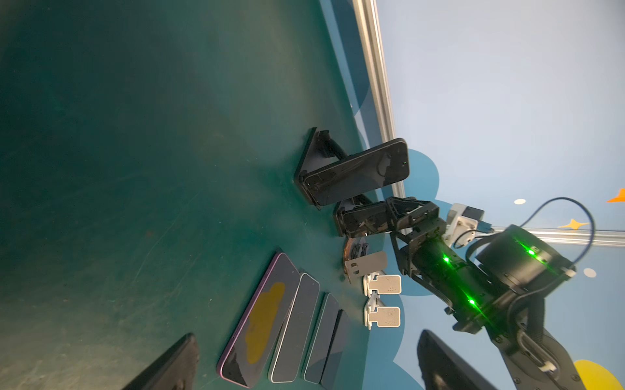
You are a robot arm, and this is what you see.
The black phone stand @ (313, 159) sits 28.9 cm from the gripper's fingertips.
